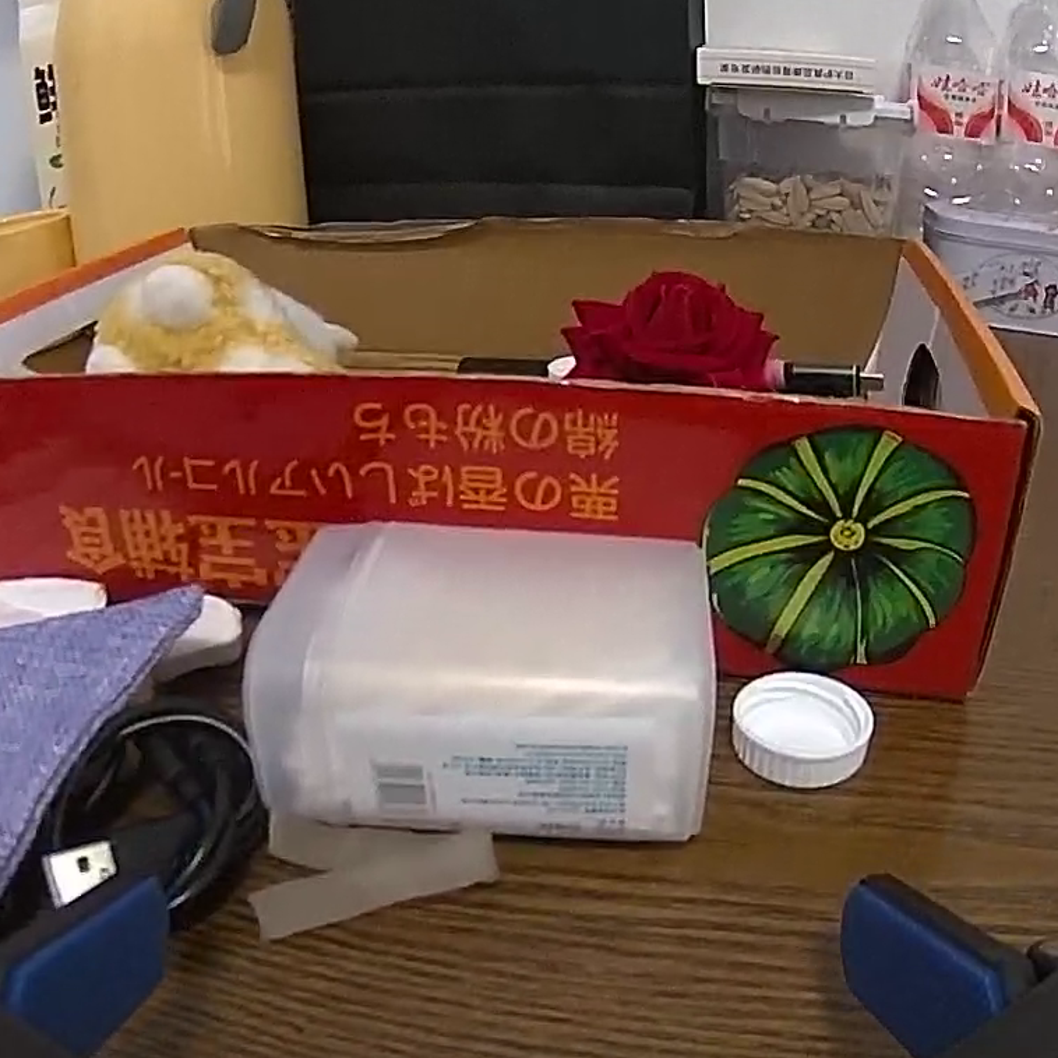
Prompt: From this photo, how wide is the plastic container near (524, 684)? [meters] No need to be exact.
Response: Approximately 0.08 meters.

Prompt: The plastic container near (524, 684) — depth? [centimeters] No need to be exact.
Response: That's 18 centimeters.

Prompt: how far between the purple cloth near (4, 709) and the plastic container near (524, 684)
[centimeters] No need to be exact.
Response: The distance is about 11 centimeters.

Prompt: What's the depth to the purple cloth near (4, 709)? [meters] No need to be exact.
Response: Estimated at 0.19 meters.

